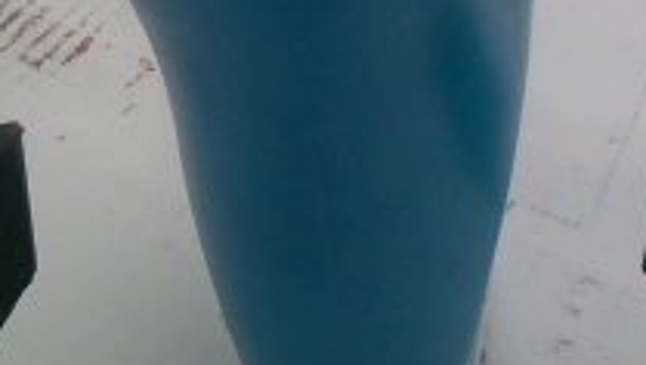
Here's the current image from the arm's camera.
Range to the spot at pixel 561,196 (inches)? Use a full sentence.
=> The camera is separated from the spot at pixel 561,196 by 10.5 in.
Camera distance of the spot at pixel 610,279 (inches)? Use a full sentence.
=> Looking through the camera, the spot at pixel 610,279 is about 9.6 in away.
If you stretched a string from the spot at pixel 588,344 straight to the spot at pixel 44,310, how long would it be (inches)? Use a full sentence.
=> The straight-line distance between the spot at pixel 588,344 and the spot at pixel 44,310 is 7.5 in.
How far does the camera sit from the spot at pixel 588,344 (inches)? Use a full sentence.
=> The z-distance from the camera to the spot at pixel 588,344 is 9.2 in.
